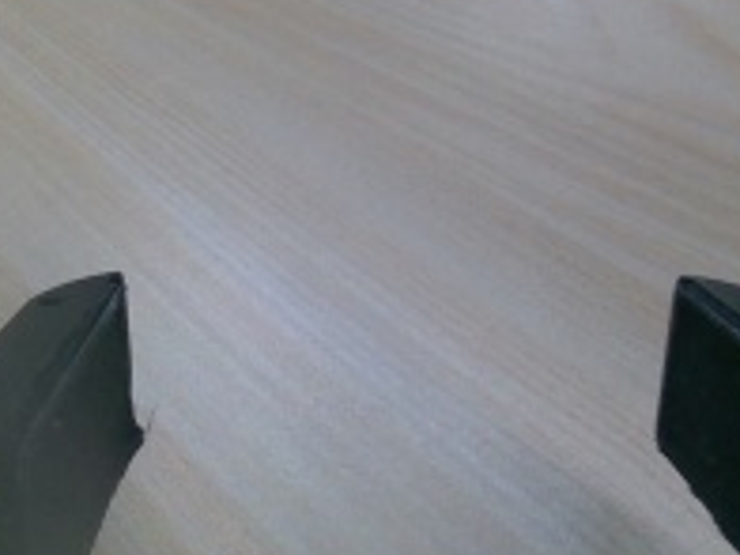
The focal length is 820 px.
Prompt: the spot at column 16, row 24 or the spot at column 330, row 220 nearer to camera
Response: the spot at column 330, row 220

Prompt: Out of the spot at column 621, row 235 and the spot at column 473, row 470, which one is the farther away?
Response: the spot at column 621, row 235

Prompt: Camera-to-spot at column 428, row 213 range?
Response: 6.7 inches

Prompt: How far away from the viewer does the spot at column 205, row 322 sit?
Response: 6.4 inches

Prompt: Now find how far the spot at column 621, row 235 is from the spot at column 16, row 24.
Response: 6.9 inches

